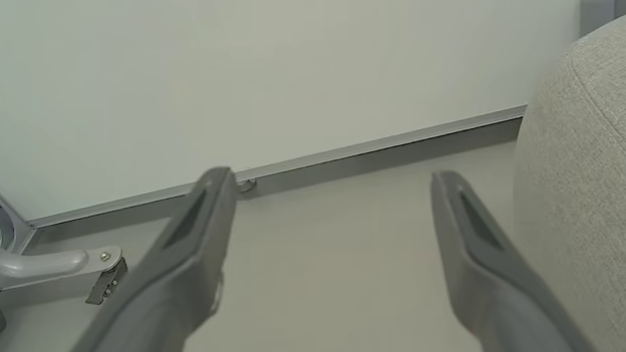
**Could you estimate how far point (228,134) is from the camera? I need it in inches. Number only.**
28.9

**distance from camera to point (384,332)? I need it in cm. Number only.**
59.7

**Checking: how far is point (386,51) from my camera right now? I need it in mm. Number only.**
640

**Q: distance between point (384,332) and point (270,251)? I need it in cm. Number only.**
22.5

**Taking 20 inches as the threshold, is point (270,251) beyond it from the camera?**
yes

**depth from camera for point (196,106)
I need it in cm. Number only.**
70.1

